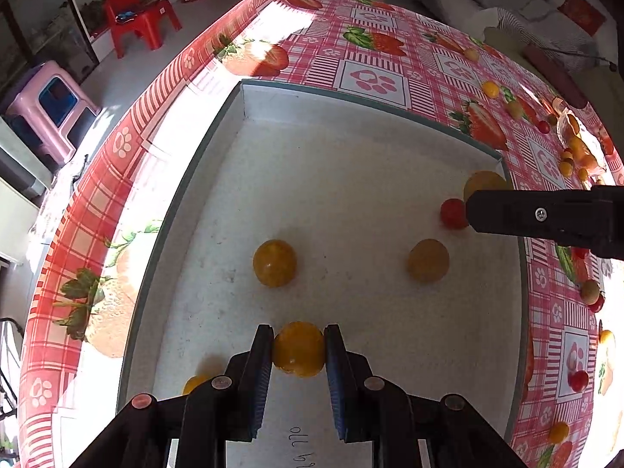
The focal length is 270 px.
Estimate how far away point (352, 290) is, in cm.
14.5
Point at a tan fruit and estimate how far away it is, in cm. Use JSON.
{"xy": [428, 258], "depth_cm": 13.4}
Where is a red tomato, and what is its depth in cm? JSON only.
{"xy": [452, 212], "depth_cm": 14.9}
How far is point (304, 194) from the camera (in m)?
0.16
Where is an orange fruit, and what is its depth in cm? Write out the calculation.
Pixel: (299, 344)
Edges: (298, 321), (298, 376)
Span in pixels = 376 − 321 = 55 px
Real span ≈ 2.4 cm
Depth = focal length × real span ÷ span in pixels = 270 × 2.4 ÷ 55 = 11.8 cm
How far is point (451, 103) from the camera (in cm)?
21.7
